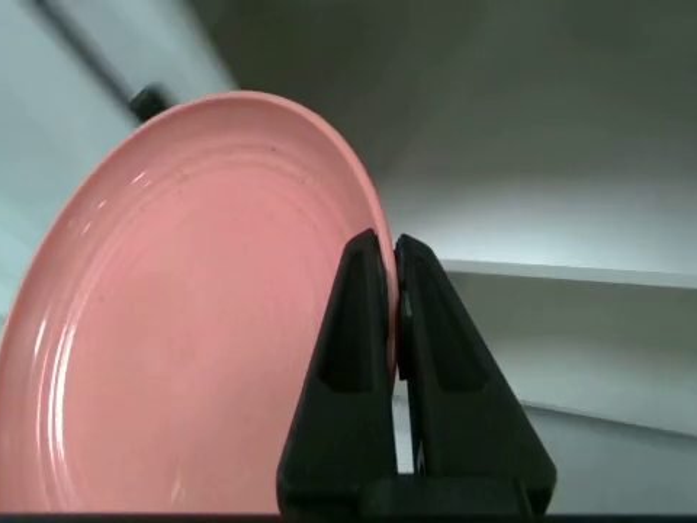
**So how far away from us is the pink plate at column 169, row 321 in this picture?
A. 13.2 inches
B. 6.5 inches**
B. 6.5 inches

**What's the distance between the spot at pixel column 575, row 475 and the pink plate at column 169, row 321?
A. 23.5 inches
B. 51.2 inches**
A. 23.5 inches

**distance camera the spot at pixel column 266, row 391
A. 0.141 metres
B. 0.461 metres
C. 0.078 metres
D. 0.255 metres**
A. 0.141 metres

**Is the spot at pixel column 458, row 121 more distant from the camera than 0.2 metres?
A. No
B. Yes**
B. Yes

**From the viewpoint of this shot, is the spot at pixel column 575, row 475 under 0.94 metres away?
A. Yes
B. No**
A. Yes

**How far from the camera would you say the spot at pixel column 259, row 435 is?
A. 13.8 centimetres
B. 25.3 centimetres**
A. 13.8 centimetres

